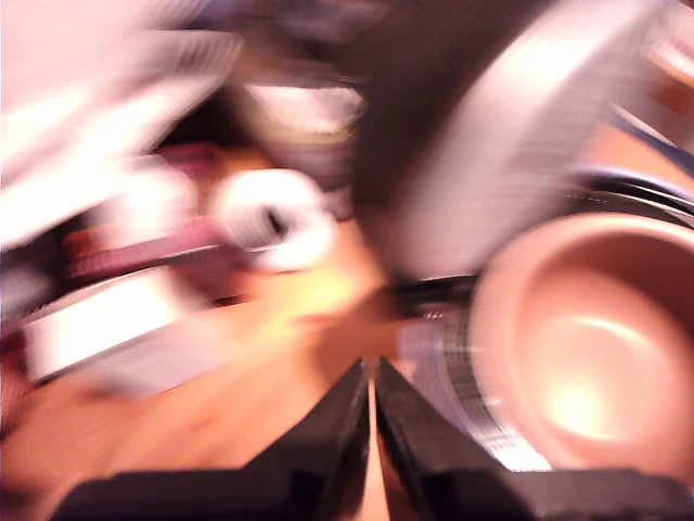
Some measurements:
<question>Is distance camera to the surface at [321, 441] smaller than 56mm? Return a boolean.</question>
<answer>False</answer>
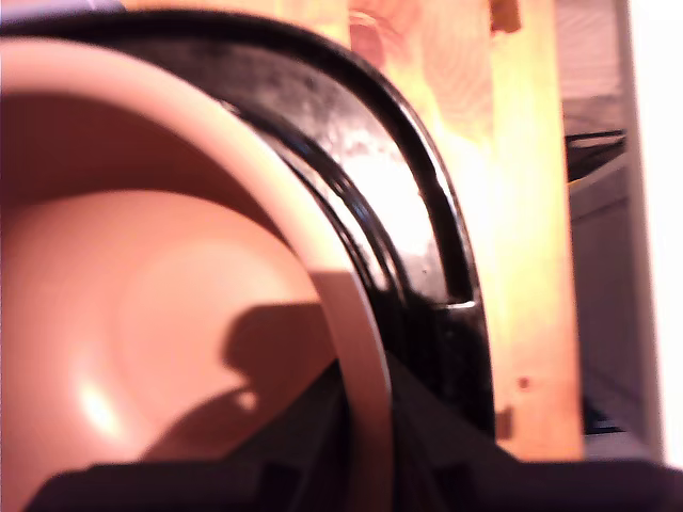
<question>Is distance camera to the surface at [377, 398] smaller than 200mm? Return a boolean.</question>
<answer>True</answer>
